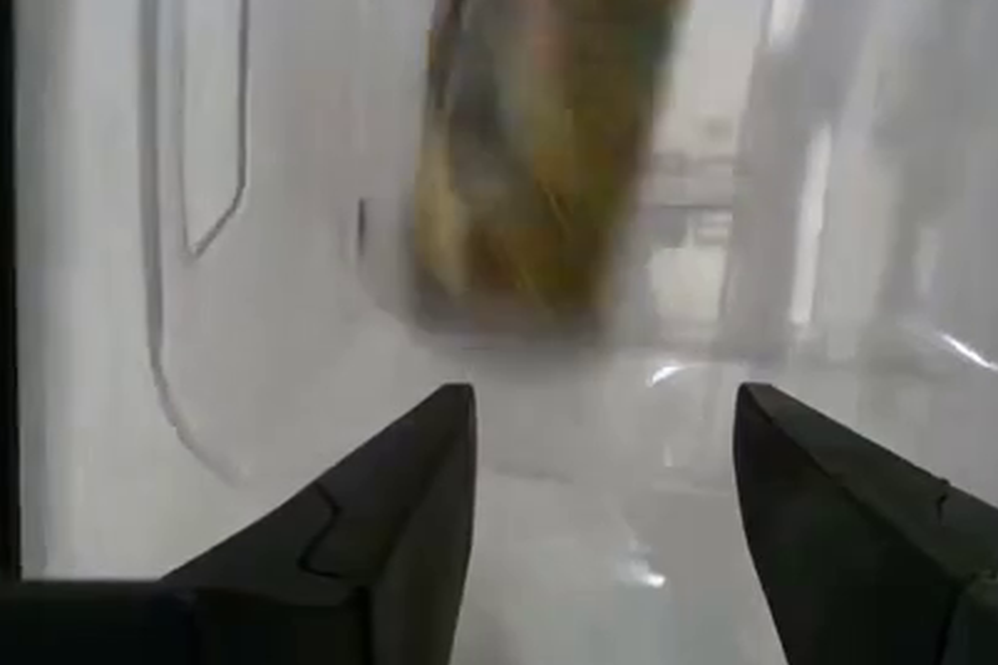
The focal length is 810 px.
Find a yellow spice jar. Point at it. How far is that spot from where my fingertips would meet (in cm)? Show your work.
Where the fingertips would meet: at (613, 425), depth ≈ 11.0 cm
Yellow spice jar: at (547, 80), depth ≈ 24.6 cm
Forward = object depth − fingertip depth = 24.6 − 11.0 = 13.6 cm
Right of the fingertips ≈ -0.8 cm
Down from the fingertips ≈ -8.1 cm
Total distance = √(forward² + right² + down²) = √(13.6² + (-0.8)² + (-8.1)²) = 15.8 cm
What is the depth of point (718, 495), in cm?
27.2
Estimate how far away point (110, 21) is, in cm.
25.1
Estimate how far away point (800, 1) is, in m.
0.236
